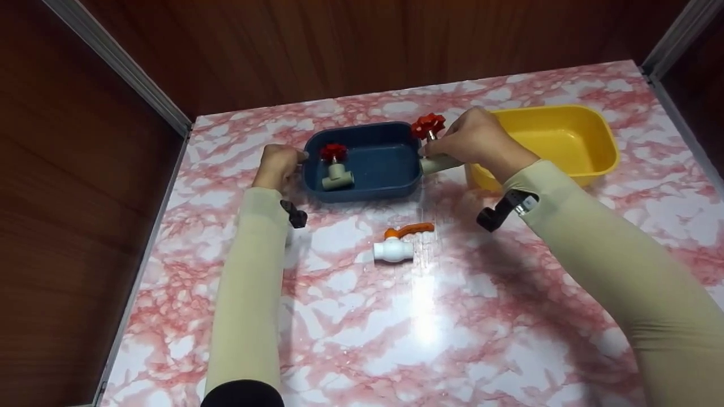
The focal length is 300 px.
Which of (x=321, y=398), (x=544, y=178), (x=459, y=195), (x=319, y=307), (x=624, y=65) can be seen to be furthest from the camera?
(x=624, y=65)

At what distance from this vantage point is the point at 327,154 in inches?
25.49

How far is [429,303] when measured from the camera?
1.681ft

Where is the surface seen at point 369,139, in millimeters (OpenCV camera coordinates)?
(29, -150, 671)

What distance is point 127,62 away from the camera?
2.216 feet

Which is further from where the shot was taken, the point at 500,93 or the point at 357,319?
the point at 500,93

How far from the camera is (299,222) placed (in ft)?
1.766

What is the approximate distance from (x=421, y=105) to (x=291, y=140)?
33.0cm

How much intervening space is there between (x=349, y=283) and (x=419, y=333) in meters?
0.148

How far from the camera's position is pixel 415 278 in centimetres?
53.7

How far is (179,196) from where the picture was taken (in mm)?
718

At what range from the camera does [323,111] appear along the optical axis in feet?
2.518

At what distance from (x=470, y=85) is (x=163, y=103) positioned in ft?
2.568

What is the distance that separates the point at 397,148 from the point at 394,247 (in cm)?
23.8

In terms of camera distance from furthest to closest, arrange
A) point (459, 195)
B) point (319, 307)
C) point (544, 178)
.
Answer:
point (459, 195) > point (319, 307) > point (544, 178)

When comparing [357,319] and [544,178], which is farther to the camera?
[357,319]

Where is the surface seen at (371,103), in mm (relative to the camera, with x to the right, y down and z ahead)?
(38, -261, 756)

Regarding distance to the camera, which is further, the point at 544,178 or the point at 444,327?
the point at 444,327

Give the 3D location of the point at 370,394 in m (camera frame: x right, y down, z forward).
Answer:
(0.022, 0.296, 0.469)

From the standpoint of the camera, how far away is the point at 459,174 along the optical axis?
2.037 feet

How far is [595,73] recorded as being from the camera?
2.232 ft

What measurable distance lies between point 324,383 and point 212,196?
1.565ft

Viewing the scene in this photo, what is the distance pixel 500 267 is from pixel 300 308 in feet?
1.200
